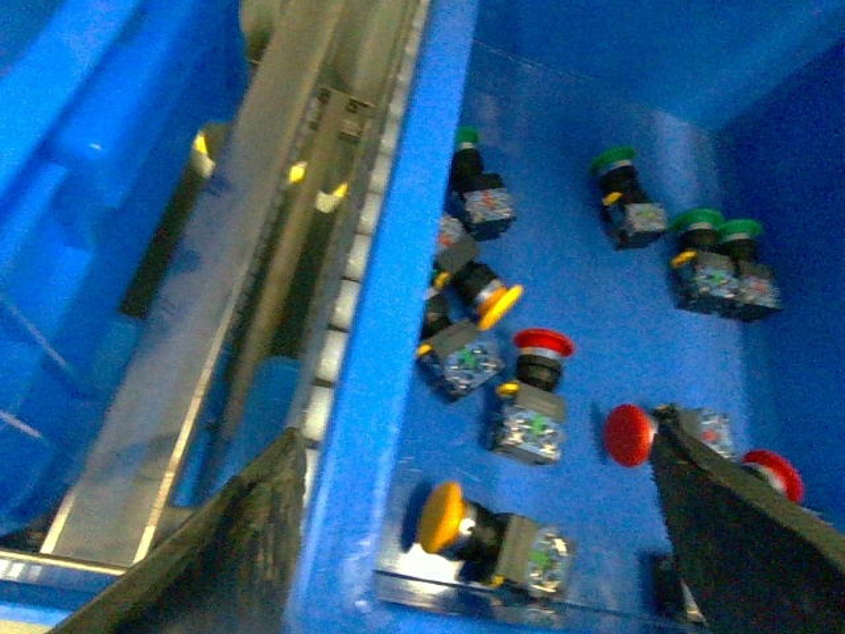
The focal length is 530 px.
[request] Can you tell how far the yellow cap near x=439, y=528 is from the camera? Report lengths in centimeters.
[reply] 25.8 centimeters
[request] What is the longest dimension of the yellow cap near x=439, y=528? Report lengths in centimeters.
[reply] 3.4 centimeters
